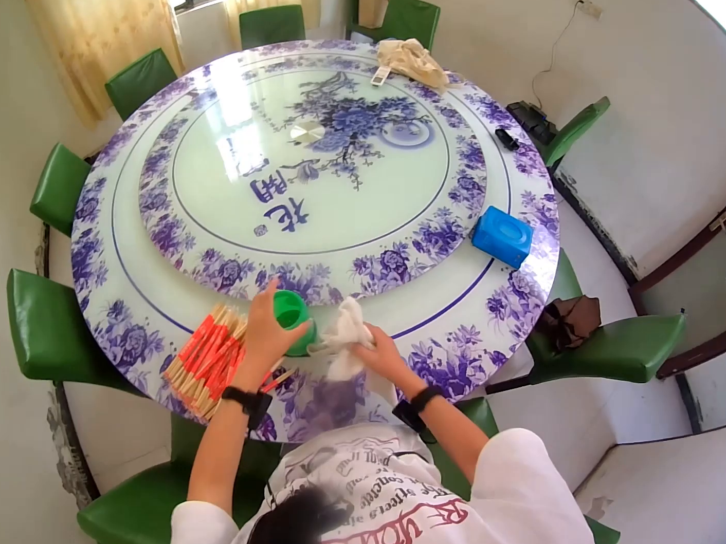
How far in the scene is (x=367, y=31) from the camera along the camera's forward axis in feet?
6.384

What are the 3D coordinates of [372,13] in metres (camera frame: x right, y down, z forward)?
(0.128, -1.948, 1.798)

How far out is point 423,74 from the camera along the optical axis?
105.9cm

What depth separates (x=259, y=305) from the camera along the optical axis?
20.15 inches

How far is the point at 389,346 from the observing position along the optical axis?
56.1 cm

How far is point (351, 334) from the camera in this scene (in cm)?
54.0

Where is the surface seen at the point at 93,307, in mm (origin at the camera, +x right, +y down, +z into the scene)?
(-727, 95, 624)

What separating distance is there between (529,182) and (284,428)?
102.3 cm

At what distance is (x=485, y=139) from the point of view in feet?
3.273

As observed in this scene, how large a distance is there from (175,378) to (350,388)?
387 mm

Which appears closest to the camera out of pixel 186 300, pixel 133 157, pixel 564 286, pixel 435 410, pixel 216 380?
pixel 435 410

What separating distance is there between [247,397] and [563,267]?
125.9cm

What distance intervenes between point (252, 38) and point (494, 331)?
179.7cm

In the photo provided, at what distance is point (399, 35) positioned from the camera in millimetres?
1605

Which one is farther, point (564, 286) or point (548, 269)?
point (564, 286)

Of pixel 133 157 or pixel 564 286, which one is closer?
pixel 133 157

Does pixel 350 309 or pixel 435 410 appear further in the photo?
pixel 350 309

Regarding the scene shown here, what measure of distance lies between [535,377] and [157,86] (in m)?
2.141

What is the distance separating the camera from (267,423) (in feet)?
1.930

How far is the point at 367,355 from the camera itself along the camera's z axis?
53.1cm

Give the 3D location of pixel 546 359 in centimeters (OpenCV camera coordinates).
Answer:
(69.3, 31.9, 100.6)

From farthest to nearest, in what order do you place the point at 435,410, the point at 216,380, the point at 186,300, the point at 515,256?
the point at 515,256, the point at 186,300, the point at 216,380, the point at 435,410

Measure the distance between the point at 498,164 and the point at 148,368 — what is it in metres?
1.180
